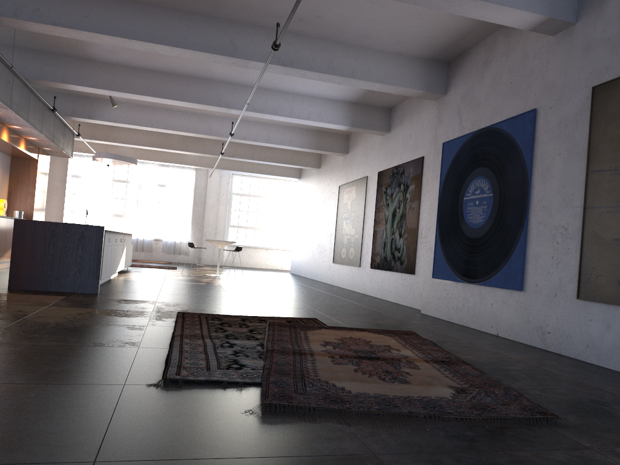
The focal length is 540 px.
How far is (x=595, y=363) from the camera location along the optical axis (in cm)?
501

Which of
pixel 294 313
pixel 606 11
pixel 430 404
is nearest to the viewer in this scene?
pixel 430 404

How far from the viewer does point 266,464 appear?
2076 mm

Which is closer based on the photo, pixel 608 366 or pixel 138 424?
pixel 138 424

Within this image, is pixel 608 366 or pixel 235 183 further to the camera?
pixel 235 183

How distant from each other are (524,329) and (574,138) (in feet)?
7.08

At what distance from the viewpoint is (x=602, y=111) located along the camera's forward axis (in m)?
5.18

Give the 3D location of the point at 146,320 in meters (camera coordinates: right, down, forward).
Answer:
(-1.90, 0.78, 5.47)

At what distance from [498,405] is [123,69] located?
9247mm

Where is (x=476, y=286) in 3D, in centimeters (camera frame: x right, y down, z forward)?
(191, 56, 710)

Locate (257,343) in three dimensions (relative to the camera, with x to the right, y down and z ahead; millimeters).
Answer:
(-628, 831, 4483)

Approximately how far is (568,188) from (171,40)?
5.42 metres

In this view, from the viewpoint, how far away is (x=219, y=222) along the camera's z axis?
2151 cm

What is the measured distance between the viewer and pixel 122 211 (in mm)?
20609

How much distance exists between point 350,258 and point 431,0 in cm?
817

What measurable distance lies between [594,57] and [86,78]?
8339mm

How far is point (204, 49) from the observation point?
7.42 meters

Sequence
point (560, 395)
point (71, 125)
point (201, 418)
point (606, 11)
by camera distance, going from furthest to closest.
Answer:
point (71, 125)
point (606, 11)
point (560, 395)
point (201, 418)

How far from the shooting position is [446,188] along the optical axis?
8.13 meters

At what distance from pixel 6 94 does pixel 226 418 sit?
8050 millimetres

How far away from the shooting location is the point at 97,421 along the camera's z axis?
7.85 feet

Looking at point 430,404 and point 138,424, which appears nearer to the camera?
point 138,424

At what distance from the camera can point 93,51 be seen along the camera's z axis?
920cm
